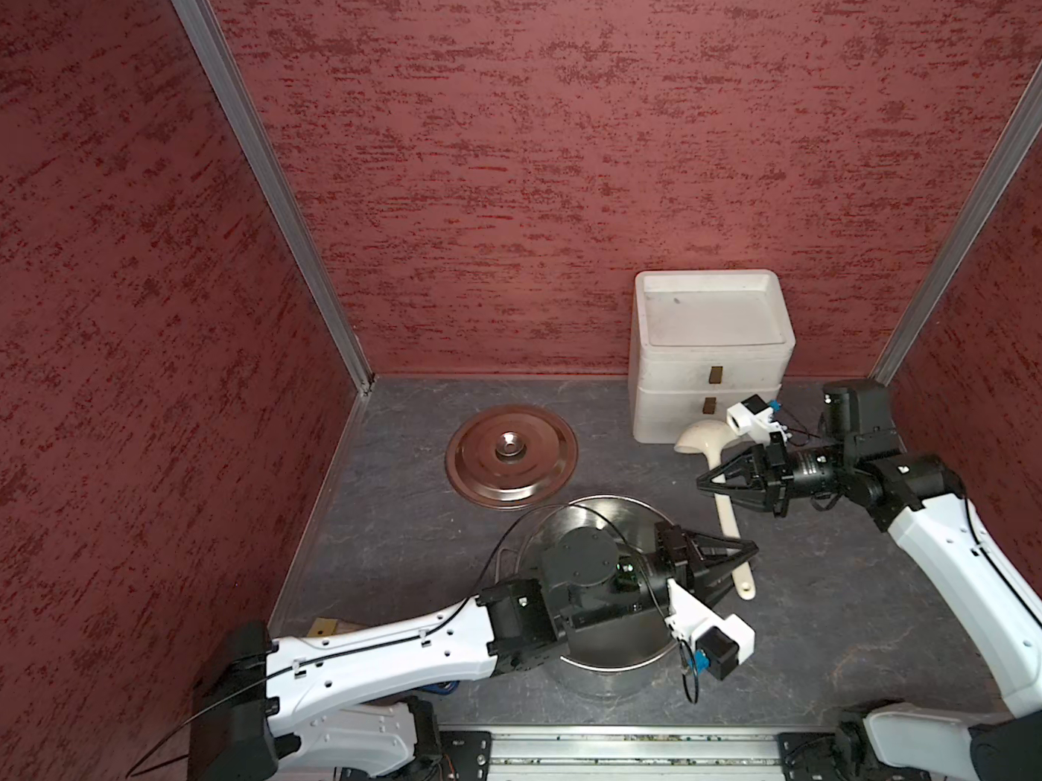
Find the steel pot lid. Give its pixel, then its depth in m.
(504, 457), 1.080 m
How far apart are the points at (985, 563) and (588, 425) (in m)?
0.780
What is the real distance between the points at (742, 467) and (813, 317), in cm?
63.3
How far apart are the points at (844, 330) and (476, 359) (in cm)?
81.9
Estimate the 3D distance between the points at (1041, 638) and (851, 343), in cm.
87.6
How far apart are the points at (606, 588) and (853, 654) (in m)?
0.594
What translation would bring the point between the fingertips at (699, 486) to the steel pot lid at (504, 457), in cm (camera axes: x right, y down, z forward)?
-30.8, -1.2, 43.3
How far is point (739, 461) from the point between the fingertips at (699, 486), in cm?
5.6
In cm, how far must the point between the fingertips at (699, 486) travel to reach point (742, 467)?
6.0
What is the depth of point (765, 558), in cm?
96.5
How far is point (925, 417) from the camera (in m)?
1.112
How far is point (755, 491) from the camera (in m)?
0.606
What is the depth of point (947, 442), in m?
1.042
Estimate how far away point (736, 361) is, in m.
0.950
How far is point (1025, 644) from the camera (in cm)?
42.3
